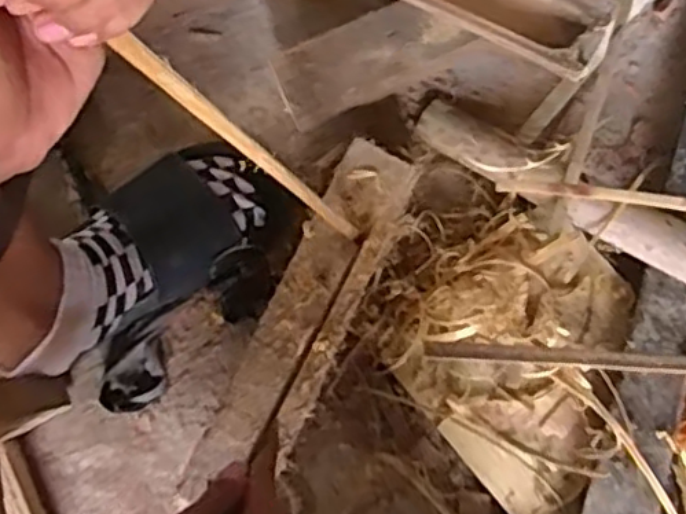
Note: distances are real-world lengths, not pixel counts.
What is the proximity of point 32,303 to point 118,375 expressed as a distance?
0.449 ft

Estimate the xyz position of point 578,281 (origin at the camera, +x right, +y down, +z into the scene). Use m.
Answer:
(0.205, 0.019, 0.715)

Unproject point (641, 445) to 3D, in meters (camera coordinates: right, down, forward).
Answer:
(0.232, 0.143, 0.655)

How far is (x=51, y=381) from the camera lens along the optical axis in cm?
71.5

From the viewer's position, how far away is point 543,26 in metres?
0.628

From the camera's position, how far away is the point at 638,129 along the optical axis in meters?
0.748

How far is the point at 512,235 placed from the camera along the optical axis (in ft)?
2.344

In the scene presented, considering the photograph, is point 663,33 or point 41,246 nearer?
point 41,246

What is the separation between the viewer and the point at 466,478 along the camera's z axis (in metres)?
0.720

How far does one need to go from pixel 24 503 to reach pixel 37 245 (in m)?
0.230

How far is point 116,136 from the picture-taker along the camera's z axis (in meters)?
0.770

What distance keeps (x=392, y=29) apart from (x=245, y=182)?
18.4 centimetres

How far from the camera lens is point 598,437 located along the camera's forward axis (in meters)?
0.661

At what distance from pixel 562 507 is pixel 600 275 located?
0.619 feet

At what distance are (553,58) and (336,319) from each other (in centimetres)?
26.2

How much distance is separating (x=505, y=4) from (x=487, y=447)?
35.9 centimetres

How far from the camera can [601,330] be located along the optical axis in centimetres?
70.4

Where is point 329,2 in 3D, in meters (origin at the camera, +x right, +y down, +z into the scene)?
(-0.013, -0.243, 0.759)

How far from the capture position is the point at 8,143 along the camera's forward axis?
30.6 centimetres

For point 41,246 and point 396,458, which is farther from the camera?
point 396,458
